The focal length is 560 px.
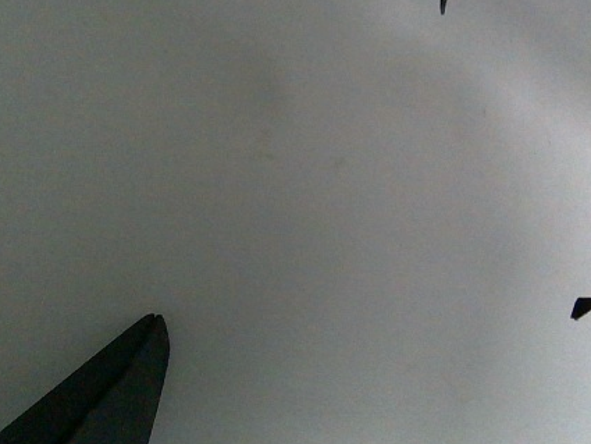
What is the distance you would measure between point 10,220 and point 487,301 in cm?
12.3

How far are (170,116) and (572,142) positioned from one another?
134mm

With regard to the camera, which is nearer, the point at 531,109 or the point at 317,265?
the point at 317,265

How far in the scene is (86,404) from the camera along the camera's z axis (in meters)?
0.078

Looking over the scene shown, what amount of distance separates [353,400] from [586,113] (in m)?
0.122

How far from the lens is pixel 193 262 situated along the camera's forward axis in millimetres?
107

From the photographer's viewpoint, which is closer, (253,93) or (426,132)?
(253,93)

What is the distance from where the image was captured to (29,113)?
3.56 inches

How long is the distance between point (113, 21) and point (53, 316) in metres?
0.051

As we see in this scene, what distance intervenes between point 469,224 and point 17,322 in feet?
0.361

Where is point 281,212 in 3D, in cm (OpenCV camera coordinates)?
(-0.3, -0.2, 11.7)

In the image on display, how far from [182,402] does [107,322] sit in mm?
22

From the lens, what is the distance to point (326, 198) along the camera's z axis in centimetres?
12.3

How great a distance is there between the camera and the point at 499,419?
0.167 m

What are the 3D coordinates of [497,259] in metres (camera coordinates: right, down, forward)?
(0.059, 0.011, 0.158)

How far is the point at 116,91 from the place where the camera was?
97 mm

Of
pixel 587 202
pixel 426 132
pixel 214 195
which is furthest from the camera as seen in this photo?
pixel 587 202

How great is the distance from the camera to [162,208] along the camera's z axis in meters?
0.103

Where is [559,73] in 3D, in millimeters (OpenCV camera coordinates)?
(82, -46, 166)

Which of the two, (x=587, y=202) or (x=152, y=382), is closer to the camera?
(x=152, y=382)

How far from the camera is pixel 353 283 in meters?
0.130

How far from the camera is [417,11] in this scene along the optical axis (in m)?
0.130

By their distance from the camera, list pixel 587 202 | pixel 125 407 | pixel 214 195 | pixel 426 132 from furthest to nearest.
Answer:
1. pixel 587 202
2. pixel 426 132
3. pixel 214 195
4. pixel 125 407
